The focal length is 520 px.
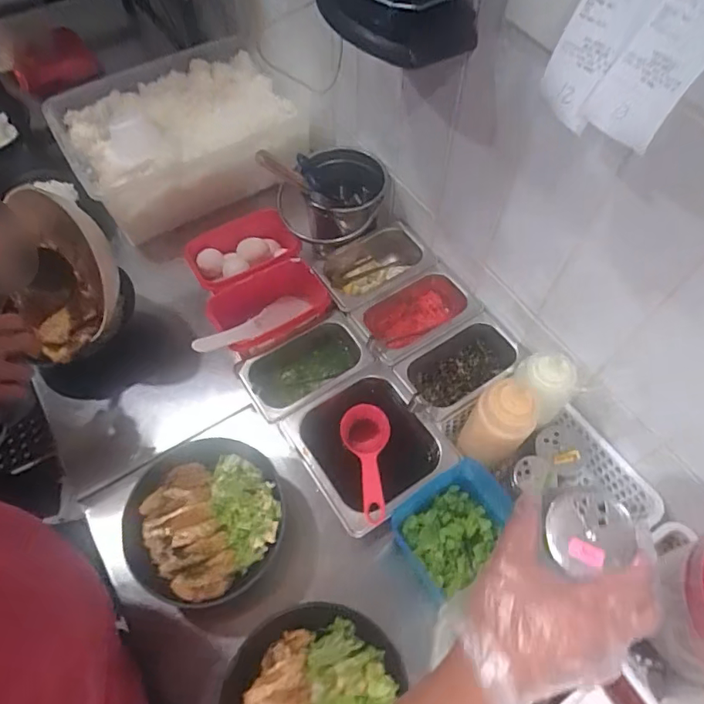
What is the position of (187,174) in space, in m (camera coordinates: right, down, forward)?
(-0.255, -0.275, 0.805)

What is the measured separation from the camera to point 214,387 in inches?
29.27

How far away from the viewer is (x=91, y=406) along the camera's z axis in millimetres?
723

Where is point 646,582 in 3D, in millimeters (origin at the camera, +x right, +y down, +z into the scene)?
(204, 160, 360)

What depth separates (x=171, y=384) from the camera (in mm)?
752

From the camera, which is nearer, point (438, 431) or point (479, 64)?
point (479, 64)

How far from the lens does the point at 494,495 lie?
58.3cm

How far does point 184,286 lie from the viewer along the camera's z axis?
910 millimetres

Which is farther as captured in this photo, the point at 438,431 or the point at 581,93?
the point at 438,431

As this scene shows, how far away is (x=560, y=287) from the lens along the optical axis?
0.595 meters

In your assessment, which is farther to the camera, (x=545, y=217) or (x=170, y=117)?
(x=170, y=117)

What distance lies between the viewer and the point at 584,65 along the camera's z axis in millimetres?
379

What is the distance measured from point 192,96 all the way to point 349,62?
484 millimetres

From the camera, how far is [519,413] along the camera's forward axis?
1.792 feet

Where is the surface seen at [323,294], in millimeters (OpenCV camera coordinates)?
(-42, -86, 778)

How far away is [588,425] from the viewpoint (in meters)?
0.666

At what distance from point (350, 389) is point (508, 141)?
13.72 inches

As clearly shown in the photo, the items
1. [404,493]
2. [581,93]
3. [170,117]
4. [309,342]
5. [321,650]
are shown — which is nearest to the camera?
[581,93]

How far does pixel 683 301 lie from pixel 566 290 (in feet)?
0.437

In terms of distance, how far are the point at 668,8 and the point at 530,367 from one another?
0.349 meters

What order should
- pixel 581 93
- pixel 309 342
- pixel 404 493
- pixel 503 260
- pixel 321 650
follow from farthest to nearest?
pixel 309 342, pixel 503 260, pixel 404 493, pixel 321 650, pixel 581 93

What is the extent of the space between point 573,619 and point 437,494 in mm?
280

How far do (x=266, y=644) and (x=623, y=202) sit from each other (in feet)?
1.850
